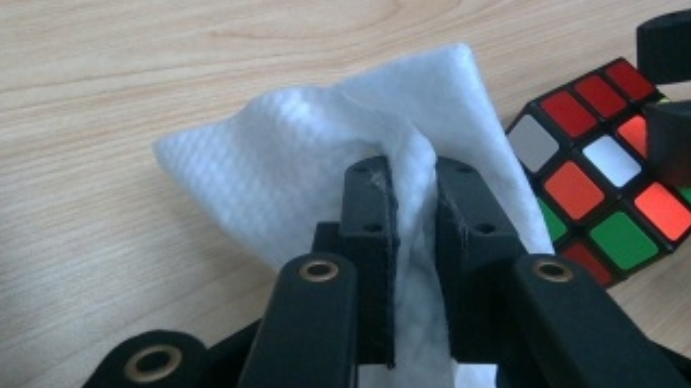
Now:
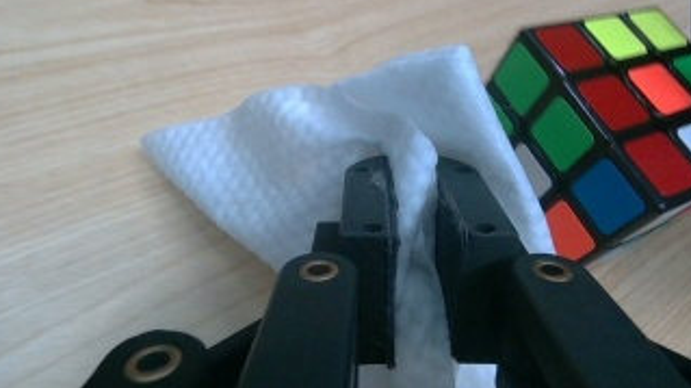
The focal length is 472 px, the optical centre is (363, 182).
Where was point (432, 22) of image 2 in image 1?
hidden
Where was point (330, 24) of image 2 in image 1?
[367, 59]
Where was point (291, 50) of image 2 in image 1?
[335, 82]
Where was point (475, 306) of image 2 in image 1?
on the gripper
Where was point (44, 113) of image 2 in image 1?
[131, 132]
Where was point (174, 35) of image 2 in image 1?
[236, 66]
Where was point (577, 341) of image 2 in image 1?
on the gripper
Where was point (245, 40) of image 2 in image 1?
[296, 71]
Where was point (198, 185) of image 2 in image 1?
moved
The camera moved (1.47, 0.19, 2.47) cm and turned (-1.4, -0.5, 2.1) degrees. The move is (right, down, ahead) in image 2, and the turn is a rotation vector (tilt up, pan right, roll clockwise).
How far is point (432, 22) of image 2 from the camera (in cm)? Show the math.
In image 1: hidden, so can't triangulate
Depth by eye ≈ 20.1 cm
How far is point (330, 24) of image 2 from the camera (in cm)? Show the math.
In image 1: (367, 59)
Lens distortion: small
Corrected for the turn = (367, 59) rotated by (1.4, 0.5, -2.1) degrees = (366, 46)
Disparity in x = 366 − 330 = 36 px
Pixels from centre = 366 − 363 = 3 px
Depth = (focal length × move right − pixels from centre × move ahead) ÷ disparity = (472 × 1.47 − 3 × 2.47) ÷ 36 = (693.84 − 7.41) ÷ 36 = 686.43 ÷ 36 = 19.1 cm
